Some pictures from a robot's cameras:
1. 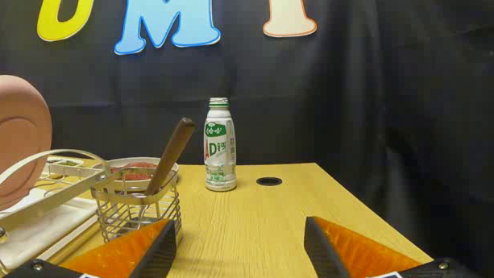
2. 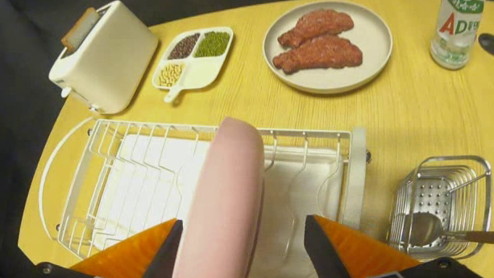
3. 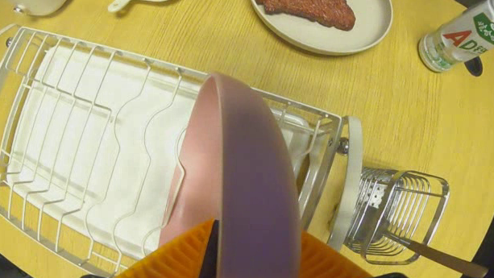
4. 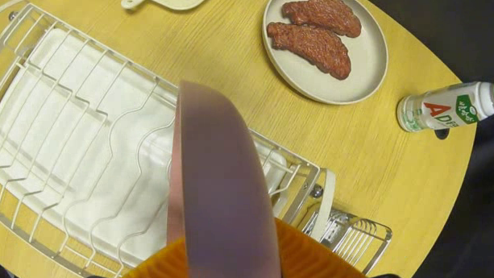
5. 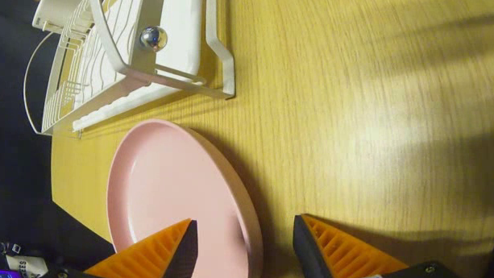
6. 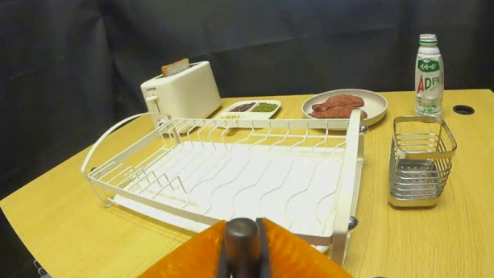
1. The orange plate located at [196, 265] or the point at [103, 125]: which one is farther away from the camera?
The point at [103, 125]
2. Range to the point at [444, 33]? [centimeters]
Approximately 53.7 centimeters
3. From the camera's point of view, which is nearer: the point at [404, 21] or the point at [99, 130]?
The point at [404, 21]
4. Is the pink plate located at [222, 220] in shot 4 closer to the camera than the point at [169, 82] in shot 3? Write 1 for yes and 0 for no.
1
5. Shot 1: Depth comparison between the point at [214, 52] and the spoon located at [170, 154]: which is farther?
The point at [214, 52]
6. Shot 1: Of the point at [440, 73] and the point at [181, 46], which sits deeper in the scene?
The point at [181, 46]
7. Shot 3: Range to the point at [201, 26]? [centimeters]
Approximately 29.4 centimeters
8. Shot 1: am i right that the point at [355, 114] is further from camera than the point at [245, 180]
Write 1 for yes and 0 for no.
1
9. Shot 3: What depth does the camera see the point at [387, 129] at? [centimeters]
Approximately 28.7 centimeters
